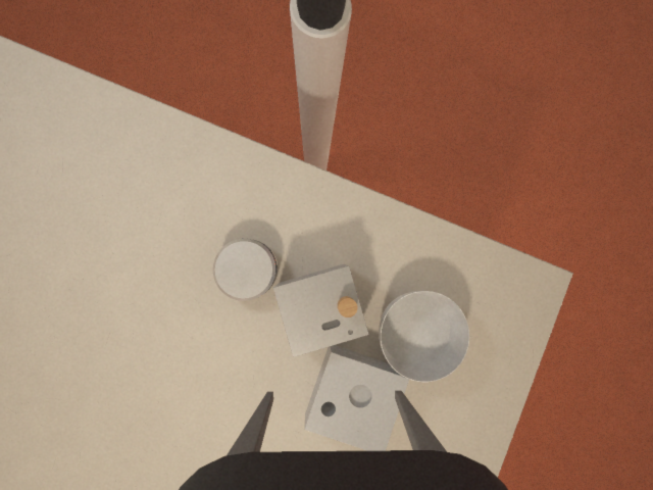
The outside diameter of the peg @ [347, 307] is 0.023 m.
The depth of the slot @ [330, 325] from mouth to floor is 0.011 m.
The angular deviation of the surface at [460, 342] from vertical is 8 deg.
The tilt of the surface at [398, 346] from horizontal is 0 deg.
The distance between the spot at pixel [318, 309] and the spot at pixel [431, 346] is 0.189 m.
